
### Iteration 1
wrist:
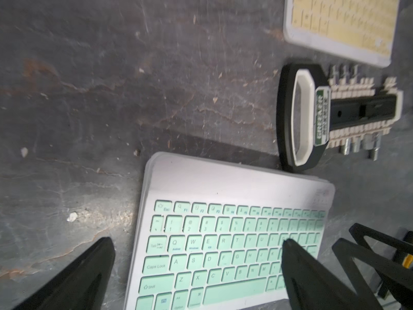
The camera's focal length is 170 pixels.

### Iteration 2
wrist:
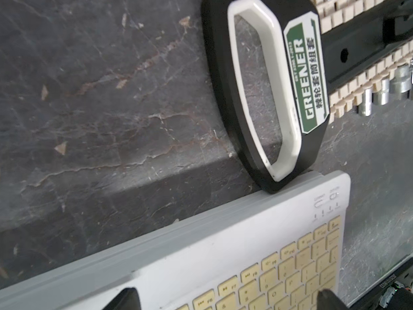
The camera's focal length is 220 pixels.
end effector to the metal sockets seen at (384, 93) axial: 0.16 m
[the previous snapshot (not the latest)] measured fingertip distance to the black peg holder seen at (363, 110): 0.34 m
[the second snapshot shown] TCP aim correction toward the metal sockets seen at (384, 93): right by 0.15 m and up by 0.06 m
